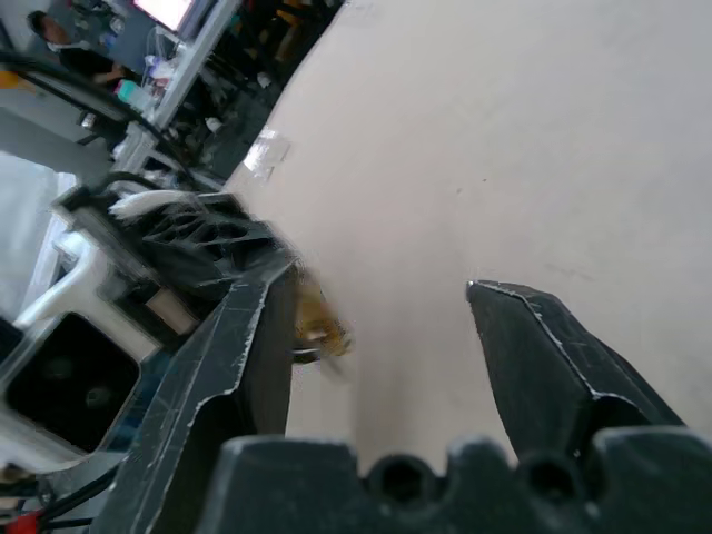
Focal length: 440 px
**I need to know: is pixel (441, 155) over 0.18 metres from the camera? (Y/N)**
Y

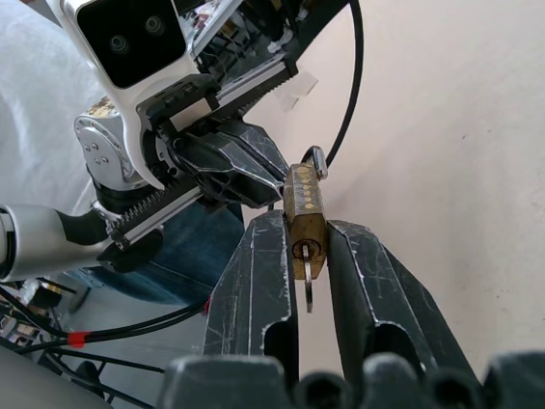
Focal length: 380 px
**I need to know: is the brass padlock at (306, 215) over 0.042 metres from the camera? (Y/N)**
Y

